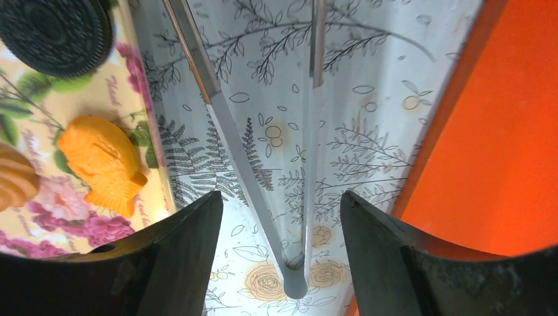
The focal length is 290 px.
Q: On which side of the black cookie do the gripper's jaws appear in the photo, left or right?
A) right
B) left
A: A
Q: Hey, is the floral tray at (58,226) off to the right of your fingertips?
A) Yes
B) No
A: B
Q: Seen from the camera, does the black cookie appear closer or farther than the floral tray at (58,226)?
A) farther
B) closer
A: B
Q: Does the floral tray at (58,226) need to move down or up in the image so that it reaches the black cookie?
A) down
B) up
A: B
